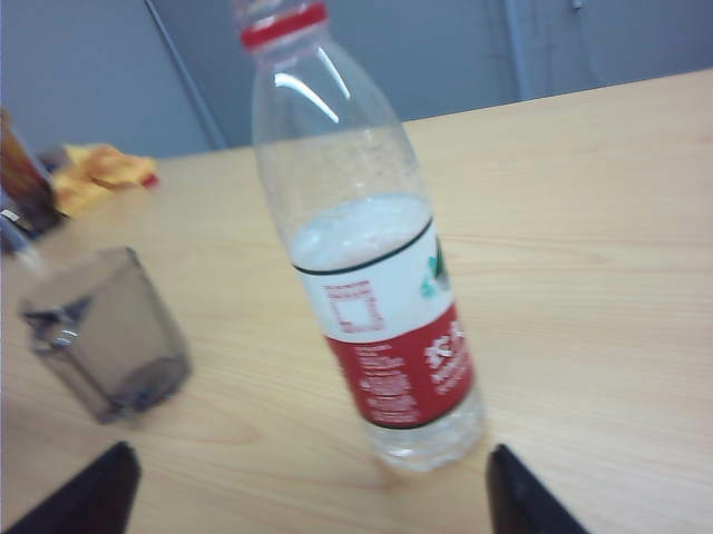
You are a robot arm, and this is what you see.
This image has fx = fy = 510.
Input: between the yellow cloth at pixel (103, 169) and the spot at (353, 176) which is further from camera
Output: yellow cloth at pixel (103, 169)
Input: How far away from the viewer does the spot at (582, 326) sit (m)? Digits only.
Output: 0.305
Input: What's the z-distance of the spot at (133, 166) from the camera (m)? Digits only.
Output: 1.046
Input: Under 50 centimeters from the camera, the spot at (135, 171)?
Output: no
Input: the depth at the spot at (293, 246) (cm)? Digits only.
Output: 19.5
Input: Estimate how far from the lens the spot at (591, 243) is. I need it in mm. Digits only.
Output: 372
